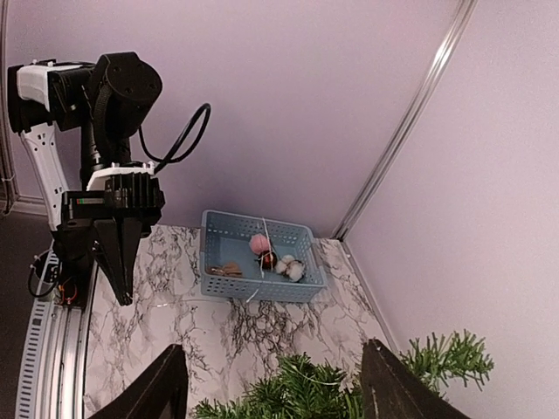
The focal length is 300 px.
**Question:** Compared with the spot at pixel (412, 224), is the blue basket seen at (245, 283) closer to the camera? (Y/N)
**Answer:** Y

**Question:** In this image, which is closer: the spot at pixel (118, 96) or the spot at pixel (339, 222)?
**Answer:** the spot at pixel (118, 96)

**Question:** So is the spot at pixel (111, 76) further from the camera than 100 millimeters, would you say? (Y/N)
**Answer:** Y

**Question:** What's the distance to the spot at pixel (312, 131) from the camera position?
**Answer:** around 749 millimeters

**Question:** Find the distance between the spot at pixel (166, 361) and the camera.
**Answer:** around 78 millimeters

